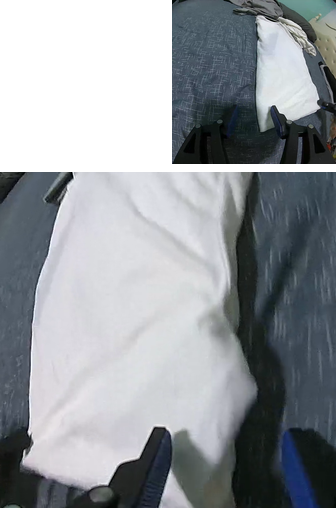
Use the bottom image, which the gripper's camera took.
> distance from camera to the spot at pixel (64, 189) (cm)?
41.8
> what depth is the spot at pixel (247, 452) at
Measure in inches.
5.1
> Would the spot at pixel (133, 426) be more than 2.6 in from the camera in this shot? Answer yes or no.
yes
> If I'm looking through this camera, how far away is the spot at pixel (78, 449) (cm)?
18.4
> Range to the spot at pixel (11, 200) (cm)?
80.8
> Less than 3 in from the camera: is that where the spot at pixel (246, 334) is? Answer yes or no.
no
